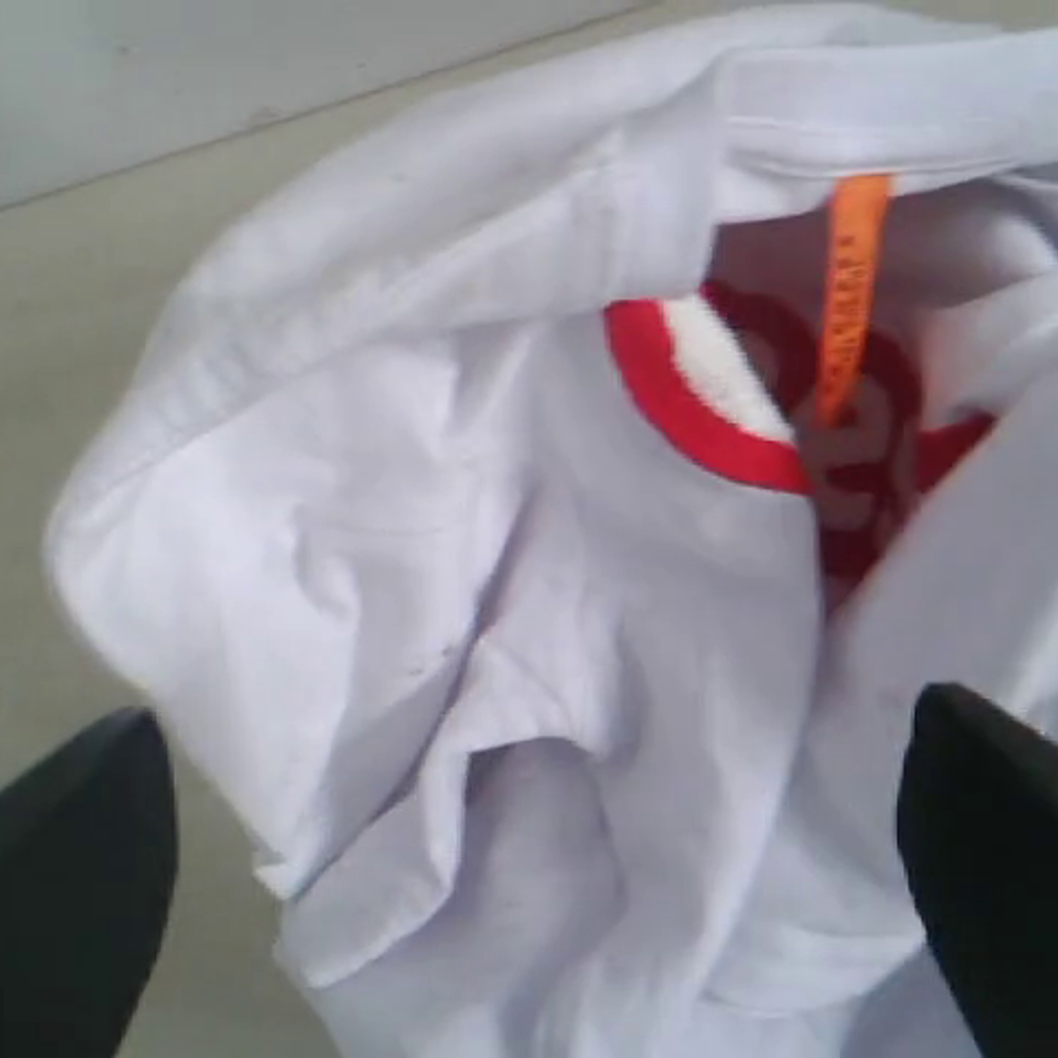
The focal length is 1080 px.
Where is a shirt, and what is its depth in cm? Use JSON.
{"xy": [468, 508], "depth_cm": 24.6}
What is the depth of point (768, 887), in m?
0.227
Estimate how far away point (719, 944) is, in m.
0.221
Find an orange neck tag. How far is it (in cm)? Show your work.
Pixel: (845, 287)
Endpoints: (820, 423), (866, 176)
Span in the image = √((866 - 820)² + (423 - 176)²) = 251 px
Actual span ≈ 5.5 cm
Distance = focal length · actual span / span in the image = 1080 · 5.5 / 251 = 23.7 cm
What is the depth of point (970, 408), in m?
0.225
